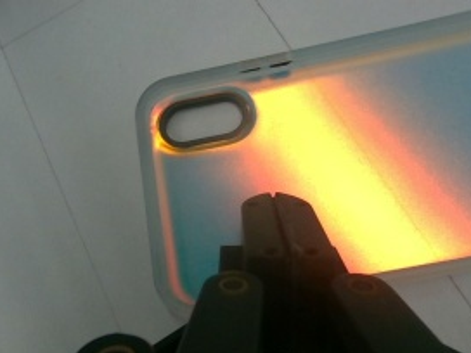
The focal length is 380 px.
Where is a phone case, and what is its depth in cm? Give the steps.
Pixel: (426, 125)
Edges: (358, 39), (402, 267)
Size in the image = √((402 - 358)² + (267 - 39)²) = 232 px
Physical size ≈ 7.5 cm
Depth = focal length · physical size / size in the image = 380 · 7.5 / 232 = 12.3 cm
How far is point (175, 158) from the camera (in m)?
0.12
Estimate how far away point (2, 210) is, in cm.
13.0
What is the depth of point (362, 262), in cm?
10.9
